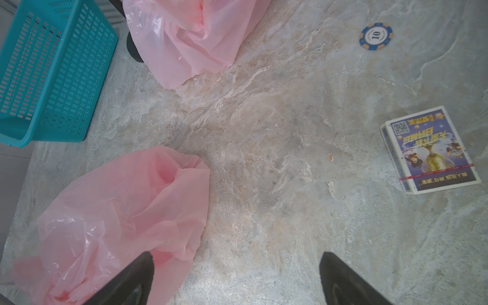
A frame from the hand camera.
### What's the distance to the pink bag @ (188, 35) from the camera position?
25 centimeters.

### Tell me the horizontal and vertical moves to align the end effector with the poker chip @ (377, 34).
Right by 21 centimeters and up by 13 centimeters.

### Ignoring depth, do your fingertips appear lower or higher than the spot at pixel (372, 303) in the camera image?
Higher.

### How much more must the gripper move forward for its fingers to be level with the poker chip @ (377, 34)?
25 centimeters.

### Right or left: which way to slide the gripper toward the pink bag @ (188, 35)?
Left.

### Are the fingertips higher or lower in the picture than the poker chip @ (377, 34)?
Lower.

